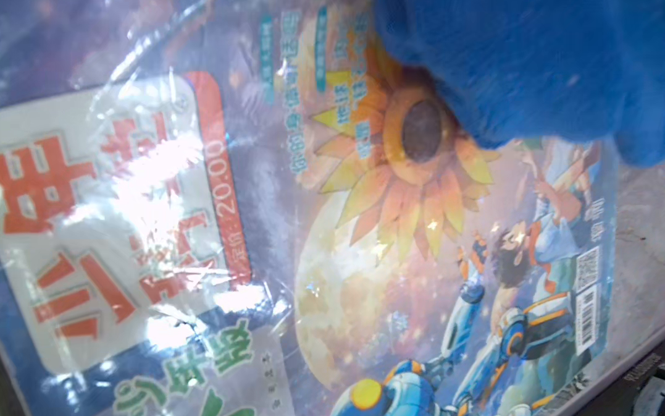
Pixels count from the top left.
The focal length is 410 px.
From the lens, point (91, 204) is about 8.2 centimetres away.
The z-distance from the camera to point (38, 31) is 7.3 centimetres.
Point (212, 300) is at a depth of 10.3 centimetres.
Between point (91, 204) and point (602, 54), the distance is 12.7 centimetres.
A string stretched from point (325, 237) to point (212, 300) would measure 3.9 centimetres.
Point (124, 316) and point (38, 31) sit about 5.7 centimetres from each other.
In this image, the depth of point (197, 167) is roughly 9.8 centimetres.
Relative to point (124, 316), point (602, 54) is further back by 3.1 centimetres.
